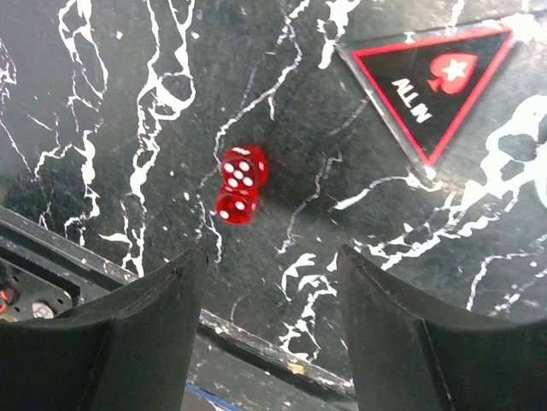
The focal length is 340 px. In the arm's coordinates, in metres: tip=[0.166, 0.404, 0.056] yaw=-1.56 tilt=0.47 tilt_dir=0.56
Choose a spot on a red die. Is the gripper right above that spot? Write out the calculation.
Red die: at (244, 163)
Where the gripper would land: (289, 215)
Offset right in the picture ≈ -0.019 m
Offset up in the picture ≈ 0.034 m
Picture right, in the arm's axes = (cos(yaw), sin(yaw)) = (cos(-1.56), sin(-1.56)) = (0.011, -1.000)
Picture up, in the arm's axes = (-sin(yaw), cos(yaw)) = (1.000, 0.011)
Move = offset right × picture right + offset up × picture up = -0.019 × (0.011, -1.000) + 0.034 × (1.000, 0.011) = (0.034, 0.019) m
Target = tip + move = (0.166, 0.404) + (0.034, 0.019) = (0.200, 0.423) m
Distance to move = √(0.034² + 0.019²) = 0.039 m
Lined up (within 0.02 m)? 0.039 ≥ 0.02, so no
